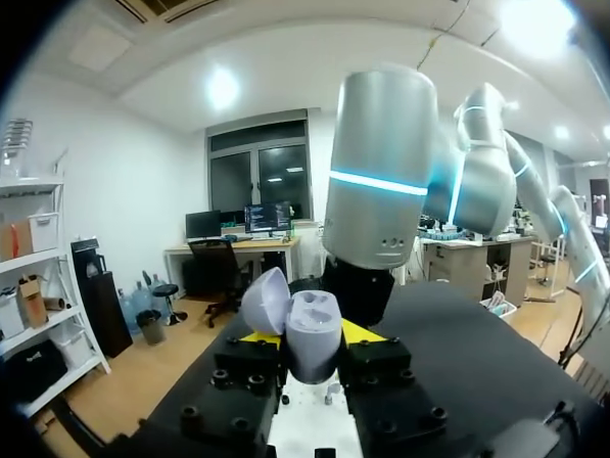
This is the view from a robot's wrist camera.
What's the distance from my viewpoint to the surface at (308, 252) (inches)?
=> About 108.8 in.
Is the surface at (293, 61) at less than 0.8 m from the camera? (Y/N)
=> N.
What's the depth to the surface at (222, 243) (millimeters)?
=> Somewhere near 1764 mm.
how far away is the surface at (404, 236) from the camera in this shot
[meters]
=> Approximately 0.174 m.
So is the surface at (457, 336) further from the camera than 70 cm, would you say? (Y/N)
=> N.
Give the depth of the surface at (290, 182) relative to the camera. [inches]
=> Roughly 118.4 in.
